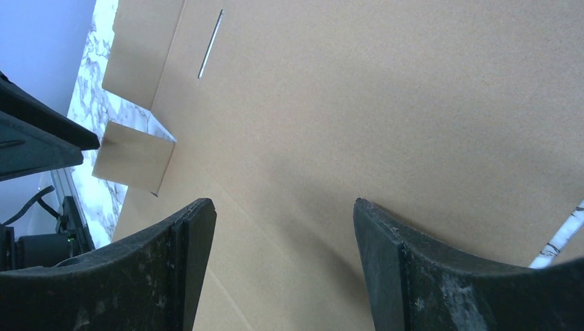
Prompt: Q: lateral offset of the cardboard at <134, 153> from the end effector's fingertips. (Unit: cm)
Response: 13.8 cm left

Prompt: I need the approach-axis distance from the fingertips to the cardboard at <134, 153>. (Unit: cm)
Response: 10.1 cm

